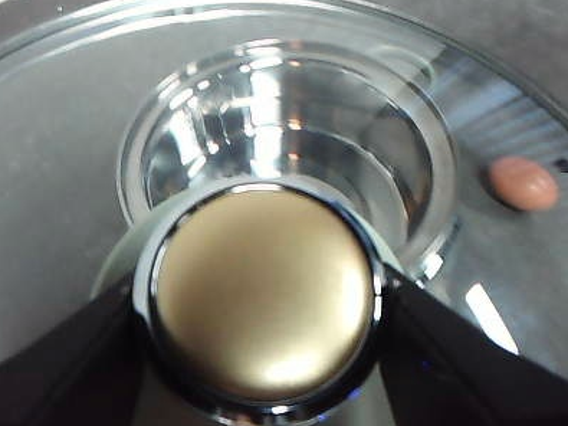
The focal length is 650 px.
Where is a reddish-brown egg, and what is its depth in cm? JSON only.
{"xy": [524, 183], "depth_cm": 56.3}
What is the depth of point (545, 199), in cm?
56.6
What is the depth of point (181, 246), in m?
0.108
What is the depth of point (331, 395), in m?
0.098
